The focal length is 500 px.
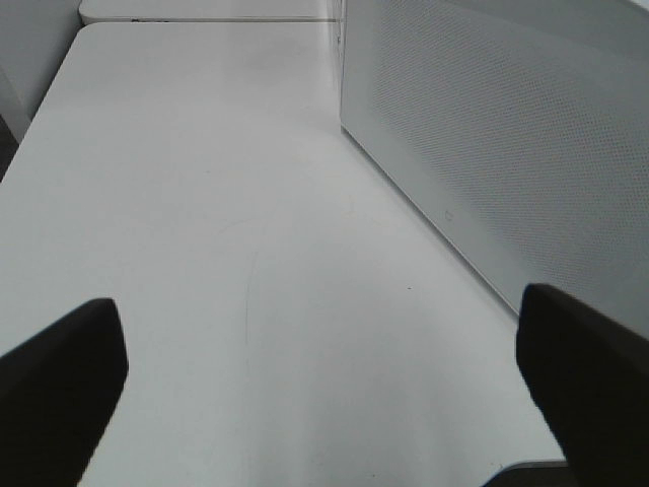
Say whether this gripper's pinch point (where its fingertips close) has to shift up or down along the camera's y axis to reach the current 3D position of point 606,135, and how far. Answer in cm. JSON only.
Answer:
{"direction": "up", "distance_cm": 7.8}

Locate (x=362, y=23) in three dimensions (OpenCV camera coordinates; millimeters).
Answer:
(35, -174, 443)

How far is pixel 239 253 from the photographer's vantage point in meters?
0.445

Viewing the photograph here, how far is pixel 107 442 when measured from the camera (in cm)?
34.1

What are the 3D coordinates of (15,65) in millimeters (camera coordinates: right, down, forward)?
(-341, -173, 561)

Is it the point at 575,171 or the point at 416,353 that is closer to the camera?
the point at 575,171

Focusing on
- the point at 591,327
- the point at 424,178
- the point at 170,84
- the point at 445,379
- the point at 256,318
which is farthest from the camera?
the point at 170,84

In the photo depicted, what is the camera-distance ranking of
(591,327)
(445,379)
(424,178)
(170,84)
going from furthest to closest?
1. (170,84)
2. (424,178)
3. (445,379)
4. (591,327)

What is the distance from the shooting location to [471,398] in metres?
0.362

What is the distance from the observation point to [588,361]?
95mm

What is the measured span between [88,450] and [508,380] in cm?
33.1

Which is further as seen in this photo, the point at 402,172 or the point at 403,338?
the point at 402,172

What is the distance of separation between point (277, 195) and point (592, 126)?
288 mm

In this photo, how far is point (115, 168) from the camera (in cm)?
51.4

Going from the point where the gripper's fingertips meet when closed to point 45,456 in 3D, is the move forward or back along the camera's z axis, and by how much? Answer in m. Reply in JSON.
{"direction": "back", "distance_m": 0.031}

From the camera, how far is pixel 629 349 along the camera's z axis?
0.288 ft

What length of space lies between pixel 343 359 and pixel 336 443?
0.060m

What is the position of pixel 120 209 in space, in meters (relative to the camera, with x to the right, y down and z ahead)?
(-0.192, -0.011, 0.478)

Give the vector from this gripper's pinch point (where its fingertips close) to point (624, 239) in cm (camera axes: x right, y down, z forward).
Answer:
(17.2, -2.1, 16.8)

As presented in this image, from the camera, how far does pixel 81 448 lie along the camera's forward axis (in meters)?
0.102

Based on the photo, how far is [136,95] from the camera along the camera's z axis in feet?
1.952

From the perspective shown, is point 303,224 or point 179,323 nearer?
point 179,323

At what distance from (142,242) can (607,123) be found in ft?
1.214

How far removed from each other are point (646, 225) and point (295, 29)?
54.2 centimetres

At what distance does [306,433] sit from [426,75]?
279mm

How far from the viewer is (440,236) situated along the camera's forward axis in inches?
18.07

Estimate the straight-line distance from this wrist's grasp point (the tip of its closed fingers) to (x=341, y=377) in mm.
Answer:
264
